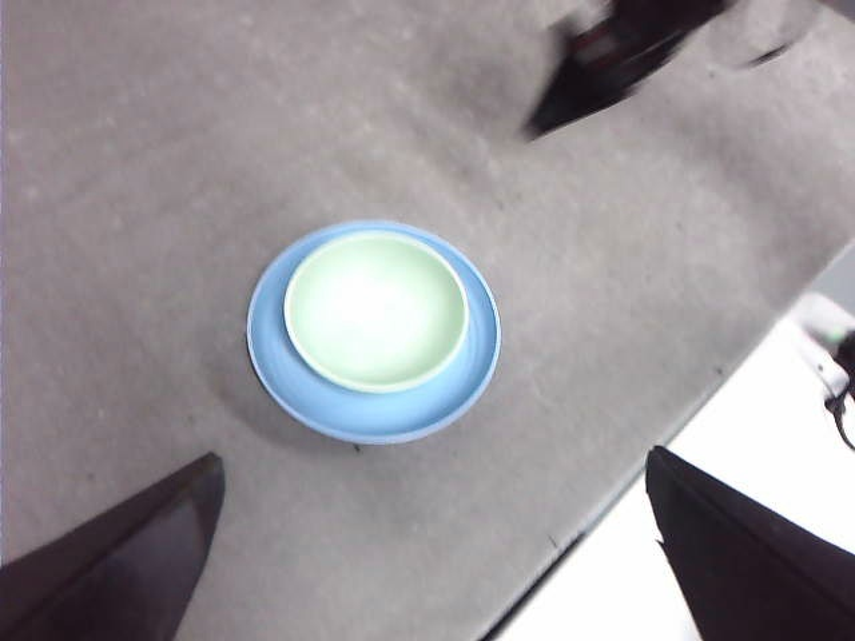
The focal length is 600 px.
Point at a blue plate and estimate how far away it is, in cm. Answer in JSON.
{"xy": [345, 414], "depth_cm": 46.0}
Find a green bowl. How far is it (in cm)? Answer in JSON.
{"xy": [376, 301], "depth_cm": 51.6}
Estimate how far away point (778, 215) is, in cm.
63.8
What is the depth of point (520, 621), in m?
0.414
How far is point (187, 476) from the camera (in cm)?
10.9
